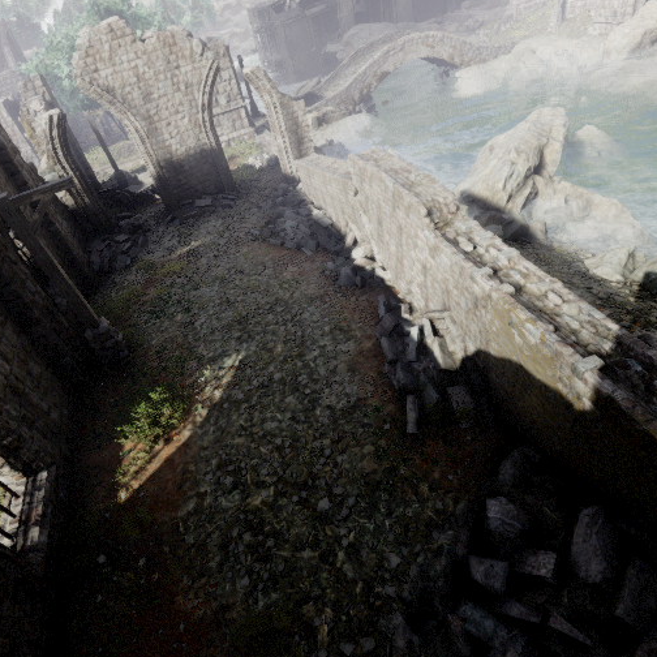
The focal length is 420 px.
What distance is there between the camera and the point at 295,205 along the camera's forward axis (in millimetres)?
16543

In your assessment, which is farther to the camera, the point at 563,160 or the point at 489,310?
the point at 563,160

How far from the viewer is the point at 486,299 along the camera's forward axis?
6.15 meters

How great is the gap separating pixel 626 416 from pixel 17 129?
41.8 meters

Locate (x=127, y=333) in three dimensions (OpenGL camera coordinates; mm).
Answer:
(-5708, -113, -11539)

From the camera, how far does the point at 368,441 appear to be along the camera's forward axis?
744cm

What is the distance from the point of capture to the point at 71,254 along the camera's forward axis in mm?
13765

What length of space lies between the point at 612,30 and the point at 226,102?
28093mm

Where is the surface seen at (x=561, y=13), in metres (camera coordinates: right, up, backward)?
(18.65, 25.33, -32.86)

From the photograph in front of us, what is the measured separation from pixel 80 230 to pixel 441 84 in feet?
107

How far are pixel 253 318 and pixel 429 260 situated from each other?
5261mm

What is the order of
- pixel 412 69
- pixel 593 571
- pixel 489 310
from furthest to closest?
pixel 412 69 > pixel 489 310 > pixel 593 571

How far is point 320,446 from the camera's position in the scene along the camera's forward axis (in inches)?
297

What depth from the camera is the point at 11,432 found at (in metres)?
6.95

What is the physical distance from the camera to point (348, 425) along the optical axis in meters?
7.77

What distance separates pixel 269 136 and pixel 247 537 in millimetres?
26816

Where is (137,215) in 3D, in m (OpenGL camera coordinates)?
(-9.82, 5.81, -20.56)

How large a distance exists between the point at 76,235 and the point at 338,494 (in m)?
15.3

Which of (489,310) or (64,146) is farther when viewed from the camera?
(64,146)

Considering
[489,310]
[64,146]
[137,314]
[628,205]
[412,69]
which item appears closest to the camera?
[489,310]

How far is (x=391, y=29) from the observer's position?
48457mm

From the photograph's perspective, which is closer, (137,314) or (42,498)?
(42,498)

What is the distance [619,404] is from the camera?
4.40 m
